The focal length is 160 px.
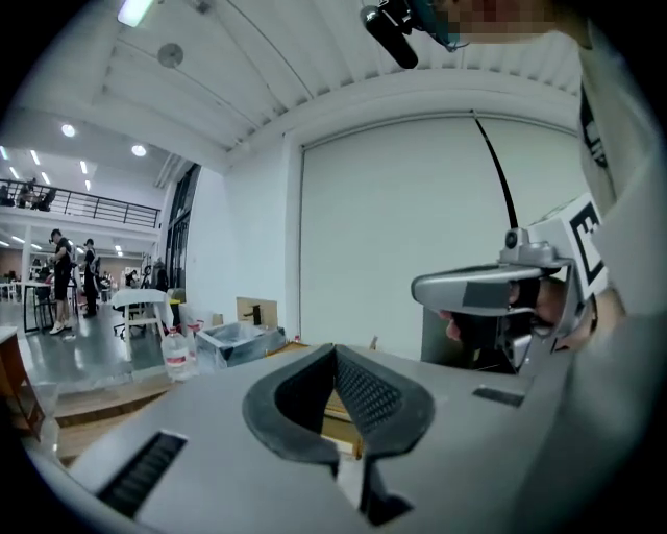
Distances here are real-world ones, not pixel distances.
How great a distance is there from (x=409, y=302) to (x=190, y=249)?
3356 millimetres

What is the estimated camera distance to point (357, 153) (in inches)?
50.30

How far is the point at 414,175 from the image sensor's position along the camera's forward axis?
1.078 m

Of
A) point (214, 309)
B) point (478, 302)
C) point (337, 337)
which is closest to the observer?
point (478, 302)

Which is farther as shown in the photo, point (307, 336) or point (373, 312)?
point (307, 336)

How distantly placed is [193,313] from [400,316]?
2870 mm

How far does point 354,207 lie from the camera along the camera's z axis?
126.1cm

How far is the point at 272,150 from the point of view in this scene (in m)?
1.495

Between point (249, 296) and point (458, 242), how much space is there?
6.004 feet

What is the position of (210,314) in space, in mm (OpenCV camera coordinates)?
(-1638, 659, 1752)

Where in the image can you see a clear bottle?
(179, 356)

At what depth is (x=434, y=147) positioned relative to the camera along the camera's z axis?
1.010 metres

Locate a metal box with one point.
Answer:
[241, 339]

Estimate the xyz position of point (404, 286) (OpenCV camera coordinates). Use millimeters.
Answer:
(517, 152, 1074)

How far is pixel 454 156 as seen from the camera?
37.10 inches

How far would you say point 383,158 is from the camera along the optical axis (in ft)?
3.880

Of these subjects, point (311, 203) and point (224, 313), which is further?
point (224, 313)

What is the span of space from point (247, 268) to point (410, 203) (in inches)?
61.99

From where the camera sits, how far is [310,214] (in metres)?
1.429
